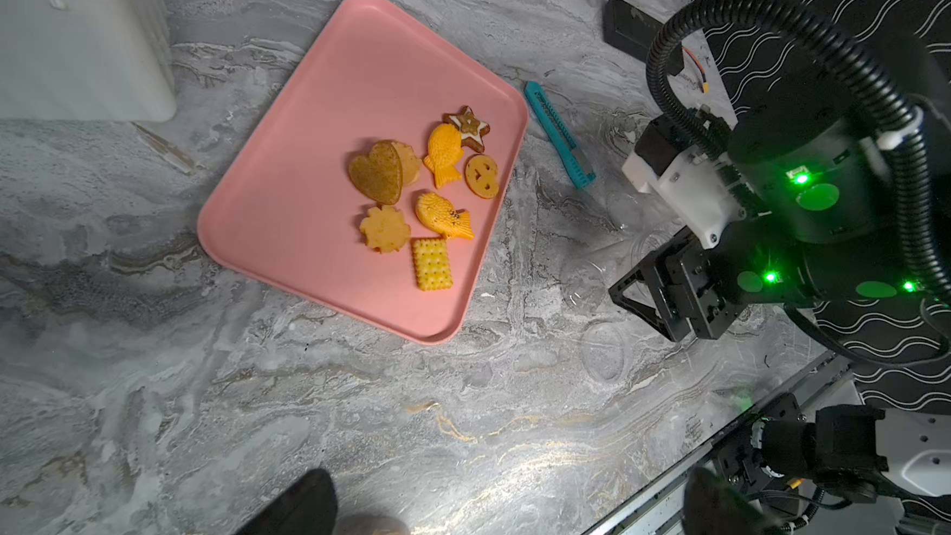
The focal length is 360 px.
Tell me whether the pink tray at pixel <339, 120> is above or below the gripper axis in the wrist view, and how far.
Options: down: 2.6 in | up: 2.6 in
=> up: 2.6 in
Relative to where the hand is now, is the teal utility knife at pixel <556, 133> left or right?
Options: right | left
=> right
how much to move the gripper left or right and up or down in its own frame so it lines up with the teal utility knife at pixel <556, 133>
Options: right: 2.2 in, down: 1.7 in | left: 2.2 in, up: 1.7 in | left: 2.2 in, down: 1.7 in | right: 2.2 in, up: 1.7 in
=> right: 2.2 in, up: 1.7 in
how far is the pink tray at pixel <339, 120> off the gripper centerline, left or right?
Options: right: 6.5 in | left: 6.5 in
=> left: 6.5 in
